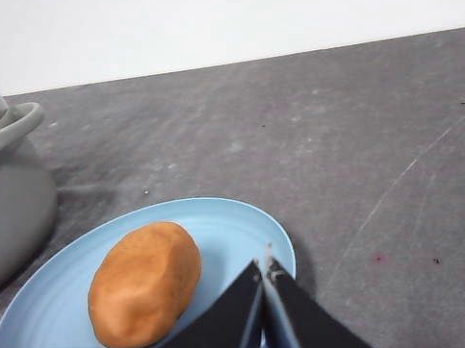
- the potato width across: 5.8 cm
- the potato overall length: 8.4 cm
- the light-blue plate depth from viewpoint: 30.1 cm
